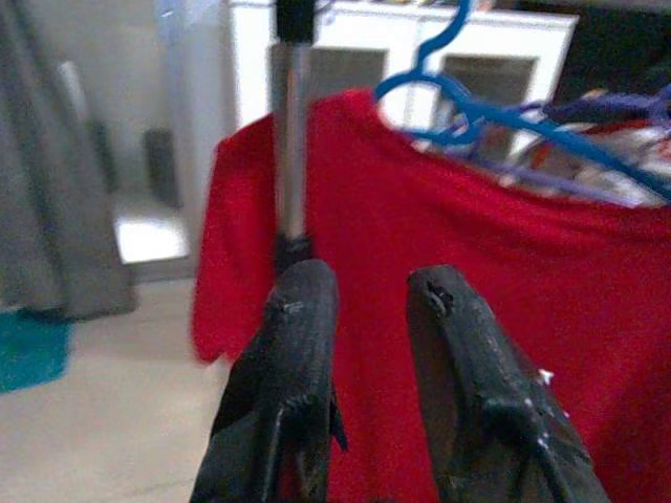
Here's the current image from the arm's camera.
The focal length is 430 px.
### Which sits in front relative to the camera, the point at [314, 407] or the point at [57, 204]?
point at [314, 407]

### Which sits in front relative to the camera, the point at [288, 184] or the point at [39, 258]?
point at [288, 184]

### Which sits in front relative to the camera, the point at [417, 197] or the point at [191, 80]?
point at [417, 197]

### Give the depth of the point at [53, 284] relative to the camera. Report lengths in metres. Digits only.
1.081

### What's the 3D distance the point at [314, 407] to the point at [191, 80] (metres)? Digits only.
1.142

